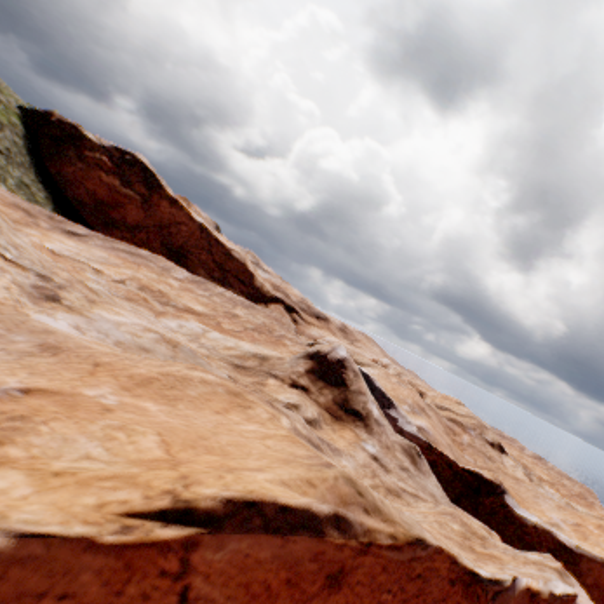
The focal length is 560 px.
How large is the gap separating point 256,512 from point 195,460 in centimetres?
181

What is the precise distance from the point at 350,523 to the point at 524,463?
193ft

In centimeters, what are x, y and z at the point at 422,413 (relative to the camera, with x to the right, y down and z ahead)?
(807, 748, 3558)

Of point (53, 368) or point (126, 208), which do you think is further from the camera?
point (126, 208)

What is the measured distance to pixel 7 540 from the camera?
5.93 metres

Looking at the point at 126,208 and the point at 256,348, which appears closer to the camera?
the point at 256,348

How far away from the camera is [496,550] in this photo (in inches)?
651

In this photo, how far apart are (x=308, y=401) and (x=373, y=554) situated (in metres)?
15.0

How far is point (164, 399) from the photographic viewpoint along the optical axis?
37.3 feet

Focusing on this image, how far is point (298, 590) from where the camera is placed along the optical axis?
7747mm

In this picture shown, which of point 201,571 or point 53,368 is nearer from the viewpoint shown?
point 201,571

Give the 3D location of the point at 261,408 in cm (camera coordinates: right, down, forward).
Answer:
(-87, 254, 1306)

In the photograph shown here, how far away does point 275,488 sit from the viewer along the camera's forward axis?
8323mm

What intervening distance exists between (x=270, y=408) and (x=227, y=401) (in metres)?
1.48

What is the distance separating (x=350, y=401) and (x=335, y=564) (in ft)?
56.9

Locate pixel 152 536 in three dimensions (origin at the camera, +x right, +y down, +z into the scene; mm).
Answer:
(-1761, 2846, 6666)

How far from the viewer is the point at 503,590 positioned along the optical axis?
11.6m

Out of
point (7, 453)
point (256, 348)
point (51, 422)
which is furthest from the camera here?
point (256, 348)

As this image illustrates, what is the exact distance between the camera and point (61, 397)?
9.87 metres

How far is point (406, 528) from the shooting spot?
9.40 meters

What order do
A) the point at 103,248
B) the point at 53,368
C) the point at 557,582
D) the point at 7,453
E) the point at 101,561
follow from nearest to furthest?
the point at 101,561, the point at 7,453, the point at 53,368, the point at 557,582, the point at 103,248

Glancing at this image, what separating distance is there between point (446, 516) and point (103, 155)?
45483 mm

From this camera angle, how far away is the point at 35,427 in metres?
8.76
